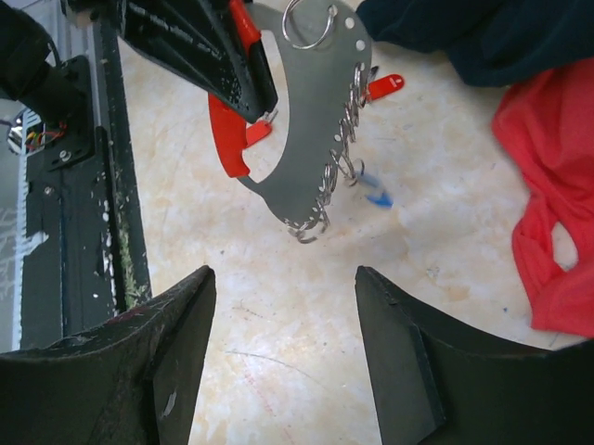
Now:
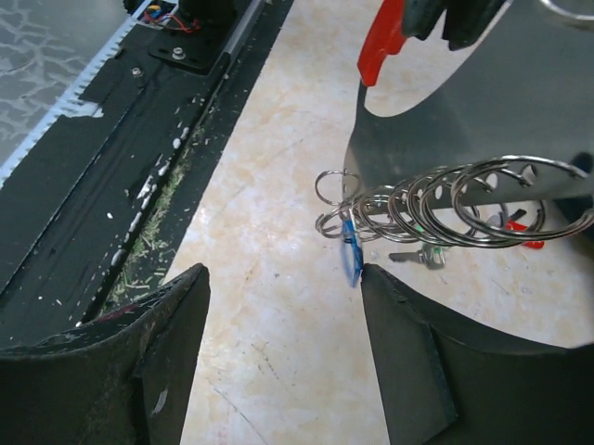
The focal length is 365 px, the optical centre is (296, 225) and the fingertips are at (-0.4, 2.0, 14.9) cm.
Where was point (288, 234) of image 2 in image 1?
[213, 219]
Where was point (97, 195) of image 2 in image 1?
[80, 288]
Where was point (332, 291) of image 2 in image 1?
[266, 234]
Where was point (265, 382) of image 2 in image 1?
[255, 324]
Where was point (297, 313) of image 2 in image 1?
[250, 266]
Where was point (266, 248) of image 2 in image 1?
[205, 240]
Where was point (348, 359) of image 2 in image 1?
[302, 270]
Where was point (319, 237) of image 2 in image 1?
[235, 204]
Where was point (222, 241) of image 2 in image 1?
[174, 257]
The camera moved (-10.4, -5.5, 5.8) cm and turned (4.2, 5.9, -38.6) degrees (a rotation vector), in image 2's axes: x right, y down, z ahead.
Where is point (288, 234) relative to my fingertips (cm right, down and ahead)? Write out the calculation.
Match in image 1: (213, 219)
Lens distortion: small
Corrected for the turn = (213, 219) rotated by (-4.2, -5.9, 38.6) degrees = (189, 180)
Disparity in x = 189 − 288 = -99 px
Pixels from centre = 189 − 296 = -107 px
Depth = (focal length × move right − pixels from centre × move ahead) ÷ disparity = (365 × (-10.4) − (-107) × 5.8) ÷ (-99) = (-3796 − (-620.6)) ÷ (-99) = -3175.4 ÷ (-99) = 32.1 cm
Right of the camera = (x − centre x) × depth ÷ focal length = (288 − 296) × 32.1 ÷ 365 = -0.7 cm
Down from the camera = (y − centre y) × depth ÷ focal length = (234 − 225) × 32.1 ÷ 365 = 0.8 cm
From the fingertips = (right, down, depth) − fingertips = (-0.7, 0.8, 32.1) − (-0.4, 2.0, 14.9) = (-0.3, -1.2, 17.2) cm
Between the fingers? no
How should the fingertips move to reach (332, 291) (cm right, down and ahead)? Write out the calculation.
Match in image 1: (266, 234)
Lens distortion: small
Corrected for the turn = (266, 234) rotated by (-4.2, -5.9, 38.6) degrees = (223, 226)
Disparity in x = 223 − 332 = -109 px
Pixels from centre = 223 − 296 = -73 px
Depth = (focal length × move right − pixels from centre × move ahead) ÷ disparity = (365 × (-10.4) − (-73) × 5.8) ÷ (-109) = (-3796 − (-423.4)) ÷ (-109) = -3372.6 ÷ (-109) = 30.9 cm
Right of the camera = (x − centre x) × depth ÷ focal length = (332 − 296) × 30.9 ÷ 365 = 3.0 cm
Down from the camera = (y − centre y) × depth ÷ focal length = (291 − 225) × 30.9 ÷ 365 = 5.6 cm
From the fingertips = (right, down, depth) − fingertips = (3.0, 5.6, 30.9) − (-0.4, 2.0, 14.9) = (3.4, 3.6, 16.0) cm
Between the fingers? no
